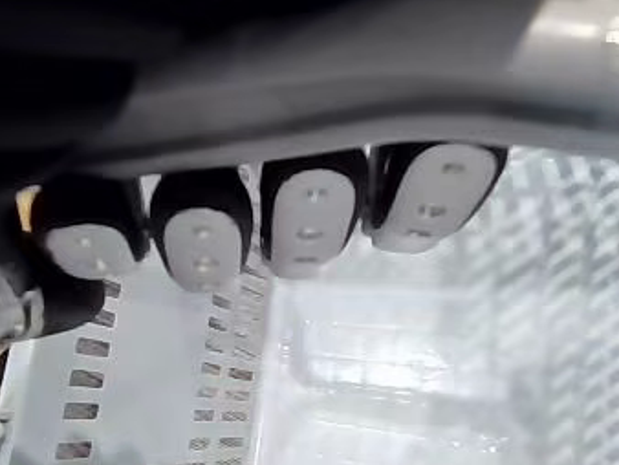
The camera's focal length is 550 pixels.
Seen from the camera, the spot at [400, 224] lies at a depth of 8.8 centimeters.
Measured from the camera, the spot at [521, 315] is 31.5 centimeters away.
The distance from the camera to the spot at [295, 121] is 6.6 centimeters.
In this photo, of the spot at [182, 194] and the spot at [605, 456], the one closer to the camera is the spot at [182, 194].
